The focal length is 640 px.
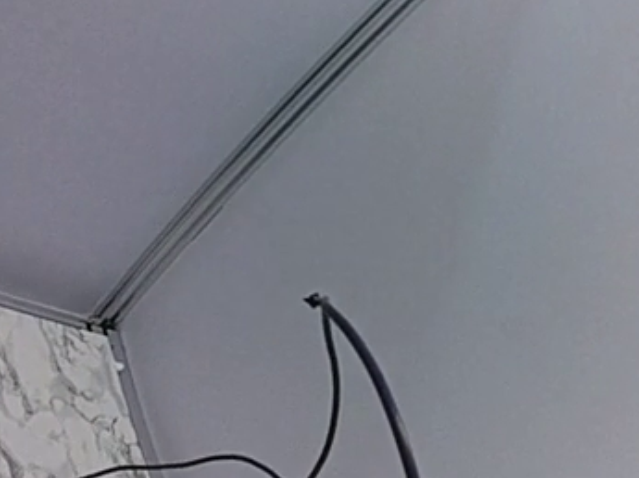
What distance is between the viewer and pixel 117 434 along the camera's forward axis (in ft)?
2.61

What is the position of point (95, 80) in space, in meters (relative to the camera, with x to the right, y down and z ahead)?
(-0.270, -0.182, 0.714)

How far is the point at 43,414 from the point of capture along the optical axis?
0.72m

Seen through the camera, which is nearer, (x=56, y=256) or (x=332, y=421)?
(x=332, y=421)

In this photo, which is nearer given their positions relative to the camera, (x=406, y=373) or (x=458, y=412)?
(x=458, y=412)

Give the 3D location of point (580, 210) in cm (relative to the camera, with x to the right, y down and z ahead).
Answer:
(24.8, -2.6, 57.3)

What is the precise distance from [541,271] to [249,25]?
453mm

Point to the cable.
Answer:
[375,371]

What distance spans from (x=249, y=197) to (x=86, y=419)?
371 mm

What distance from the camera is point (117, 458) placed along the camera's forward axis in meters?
0.76

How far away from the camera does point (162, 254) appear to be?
935mm

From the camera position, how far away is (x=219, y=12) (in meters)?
0.72

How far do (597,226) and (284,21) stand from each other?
1.496ft

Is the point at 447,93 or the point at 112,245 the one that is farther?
the point at 112,245

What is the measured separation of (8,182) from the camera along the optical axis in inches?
29.59

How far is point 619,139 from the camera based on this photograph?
0.57 meters

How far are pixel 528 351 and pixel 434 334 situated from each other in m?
0.10

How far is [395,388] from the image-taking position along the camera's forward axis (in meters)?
0.64
